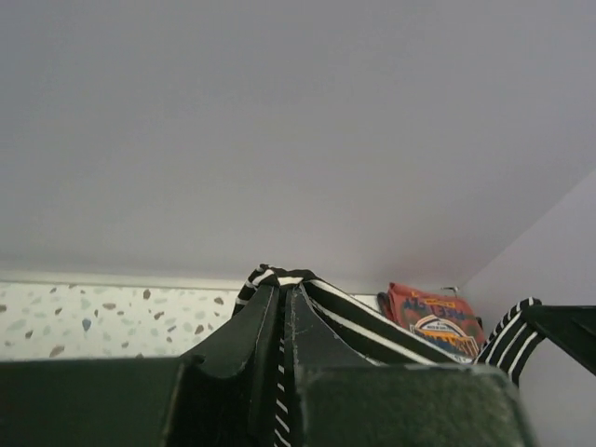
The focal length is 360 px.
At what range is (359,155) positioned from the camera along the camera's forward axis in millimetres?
566

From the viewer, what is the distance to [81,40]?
1.248ft

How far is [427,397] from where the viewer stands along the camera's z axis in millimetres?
31

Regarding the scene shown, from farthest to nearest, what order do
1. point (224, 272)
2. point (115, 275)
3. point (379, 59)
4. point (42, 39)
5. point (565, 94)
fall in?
point (224, 272) → point (115, 275) → point (565, 94) → point (379, 59) → point (42, 39)

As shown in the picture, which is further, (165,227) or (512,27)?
(165,227)

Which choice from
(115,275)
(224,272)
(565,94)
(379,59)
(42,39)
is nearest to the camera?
(42,39)

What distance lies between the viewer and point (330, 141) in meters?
0.54

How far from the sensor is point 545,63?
1.652ft

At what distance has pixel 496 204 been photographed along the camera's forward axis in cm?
72.4

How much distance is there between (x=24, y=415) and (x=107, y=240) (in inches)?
25.47

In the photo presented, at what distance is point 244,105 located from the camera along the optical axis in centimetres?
46.9

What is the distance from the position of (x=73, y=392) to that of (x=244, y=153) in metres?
0.51

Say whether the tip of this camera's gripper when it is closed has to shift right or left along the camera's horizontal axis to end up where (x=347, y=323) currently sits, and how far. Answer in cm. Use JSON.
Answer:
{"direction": "right", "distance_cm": 2.6}

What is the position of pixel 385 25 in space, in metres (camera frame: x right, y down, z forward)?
(0.096, -0.238, 0.427)

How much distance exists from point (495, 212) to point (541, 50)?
34.1 centimetres

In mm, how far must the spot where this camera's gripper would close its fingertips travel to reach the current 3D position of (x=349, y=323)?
31

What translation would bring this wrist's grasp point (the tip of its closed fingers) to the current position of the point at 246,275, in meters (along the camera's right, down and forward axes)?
(-0.109, 0.074, 0.590)

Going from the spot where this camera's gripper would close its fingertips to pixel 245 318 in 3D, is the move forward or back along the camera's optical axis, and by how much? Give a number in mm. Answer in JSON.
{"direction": "back", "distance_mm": 49}

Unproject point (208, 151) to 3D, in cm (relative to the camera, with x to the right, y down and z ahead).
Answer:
(-13.5, -10.6, 51.0)

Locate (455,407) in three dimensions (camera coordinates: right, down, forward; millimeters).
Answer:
(13, 15, 31)

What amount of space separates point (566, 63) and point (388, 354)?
22.58 inches

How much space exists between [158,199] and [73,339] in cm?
25.1

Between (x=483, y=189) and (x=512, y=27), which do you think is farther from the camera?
(x=483, y=189)

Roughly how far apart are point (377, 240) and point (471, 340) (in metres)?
0.33

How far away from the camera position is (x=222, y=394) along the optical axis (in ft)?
0.14

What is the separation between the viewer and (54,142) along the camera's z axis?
458 millimetres

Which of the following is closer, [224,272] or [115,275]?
[115,275]
